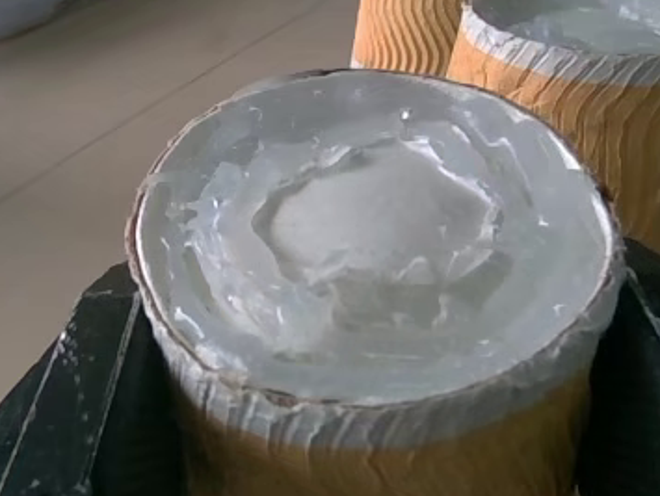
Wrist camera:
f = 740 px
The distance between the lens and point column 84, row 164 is 27 centimeters.
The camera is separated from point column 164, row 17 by 41 centimeters.
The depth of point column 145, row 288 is 7 centimeters.
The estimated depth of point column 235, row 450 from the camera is 7 centimeters.
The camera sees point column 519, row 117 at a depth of 9 centimeters.
